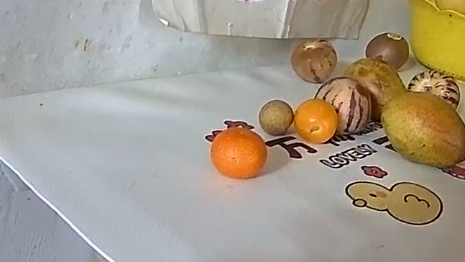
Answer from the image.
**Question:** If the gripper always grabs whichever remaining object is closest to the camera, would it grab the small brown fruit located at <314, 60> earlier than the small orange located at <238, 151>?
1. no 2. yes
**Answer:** 1.

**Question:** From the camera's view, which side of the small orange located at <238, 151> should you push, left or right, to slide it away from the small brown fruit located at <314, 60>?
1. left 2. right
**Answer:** 2.

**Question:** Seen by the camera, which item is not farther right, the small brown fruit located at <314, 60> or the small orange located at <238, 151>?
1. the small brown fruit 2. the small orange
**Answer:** 2.

